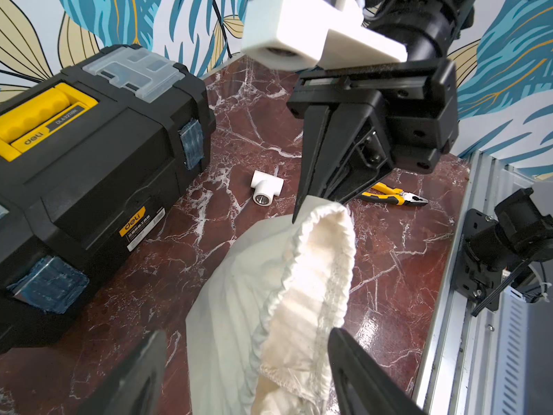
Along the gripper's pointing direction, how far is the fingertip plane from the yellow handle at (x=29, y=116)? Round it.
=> 25 cm
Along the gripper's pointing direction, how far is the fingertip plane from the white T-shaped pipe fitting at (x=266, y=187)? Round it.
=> 35 cm
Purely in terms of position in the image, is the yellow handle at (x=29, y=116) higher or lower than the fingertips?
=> higher
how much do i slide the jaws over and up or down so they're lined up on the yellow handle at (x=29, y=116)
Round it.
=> left: 27 cm / up: 5 cm
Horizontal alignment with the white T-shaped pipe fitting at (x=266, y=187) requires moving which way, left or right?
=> right
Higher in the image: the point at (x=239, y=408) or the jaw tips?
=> the jaw tips
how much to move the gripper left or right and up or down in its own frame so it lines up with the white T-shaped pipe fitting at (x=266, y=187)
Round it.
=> right: 4 cm / down: 8 cm
